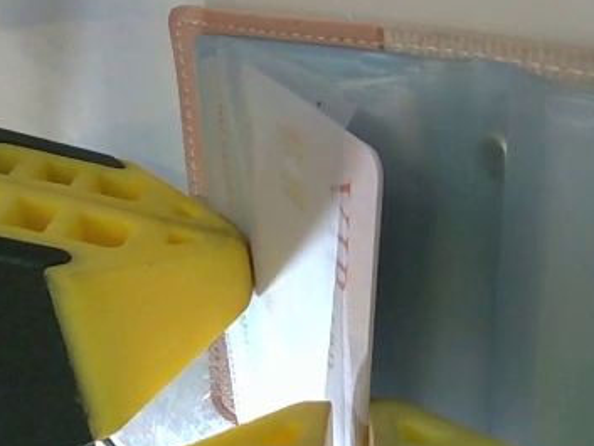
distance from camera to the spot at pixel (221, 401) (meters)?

0.186 m.

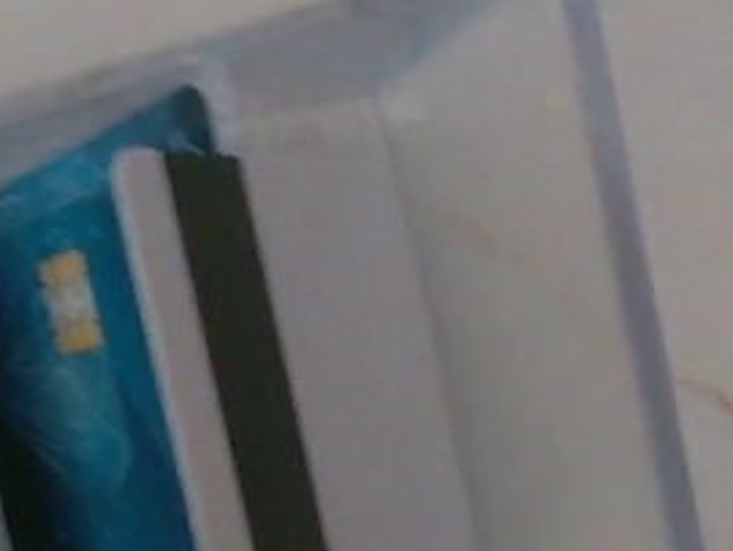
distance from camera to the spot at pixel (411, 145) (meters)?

0.159 m.

